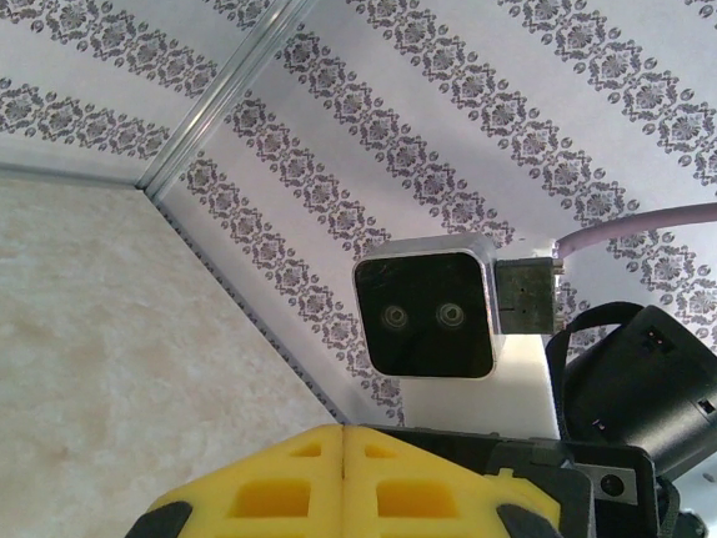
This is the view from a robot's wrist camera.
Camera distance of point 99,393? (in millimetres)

454 millimetres.

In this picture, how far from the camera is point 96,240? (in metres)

0.620 metres.

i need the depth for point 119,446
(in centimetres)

43.0 centimetres.

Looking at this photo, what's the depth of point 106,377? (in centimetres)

47.6 centimetres.

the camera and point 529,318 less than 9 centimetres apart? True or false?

False.

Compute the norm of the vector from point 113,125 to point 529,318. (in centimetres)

73.2 centimetres.

